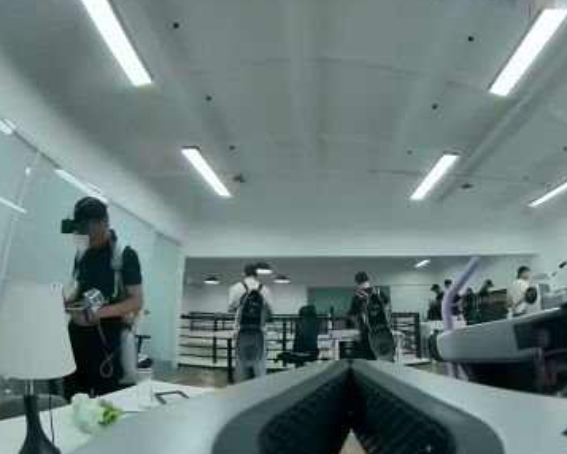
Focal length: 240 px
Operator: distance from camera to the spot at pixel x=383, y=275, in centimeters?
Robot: 549.7 centimeters.
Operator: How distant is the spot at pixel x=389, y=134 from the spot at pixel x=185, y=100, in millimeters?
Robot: The distance is about 2987 millimeters.
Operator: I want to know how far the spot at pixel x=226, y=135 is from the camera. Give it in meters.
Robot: Roughly 3.908 meters.
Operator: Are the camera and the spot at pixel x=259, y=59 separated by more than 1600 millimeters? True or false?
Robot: true
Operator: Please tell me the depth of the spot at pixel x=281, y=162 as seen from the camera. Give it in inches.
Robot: About 178.0 inches from the camera.
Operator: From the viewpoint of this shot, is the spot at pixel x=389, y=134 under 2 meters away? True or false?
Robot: false
